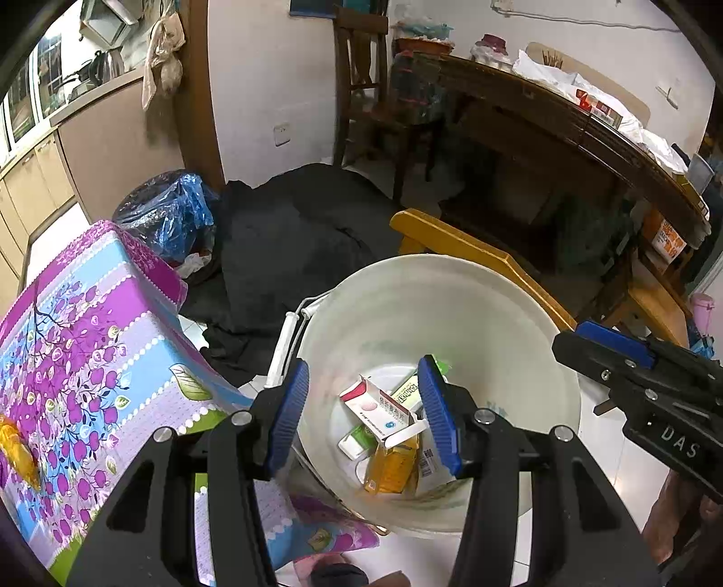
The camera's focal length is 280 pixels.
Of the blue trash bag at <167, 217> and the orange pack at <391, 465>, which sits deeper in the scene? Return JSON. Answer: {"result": "blue trash bag"}
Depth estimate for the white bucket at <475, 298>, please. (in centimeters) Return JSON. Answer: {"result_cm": 27.7}
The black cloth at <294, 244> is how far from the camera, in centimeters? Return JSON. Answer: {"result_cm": 76.4}
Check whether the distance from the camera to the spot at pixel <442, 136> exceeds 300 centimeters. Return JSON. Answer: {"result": false}
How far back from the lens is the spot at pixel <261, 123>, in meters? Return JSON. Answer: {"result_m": 0.890}
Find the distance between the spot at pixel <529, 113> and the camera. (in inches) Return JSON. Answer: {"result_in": 13.6}
